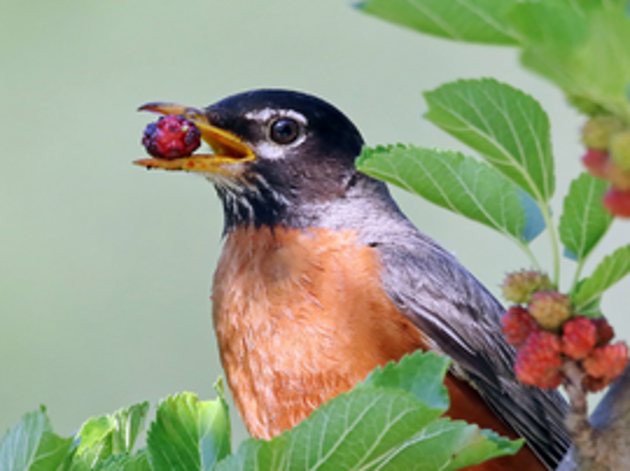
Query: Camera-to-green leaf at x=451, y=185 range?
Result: Approximately 41.4 centimeters.
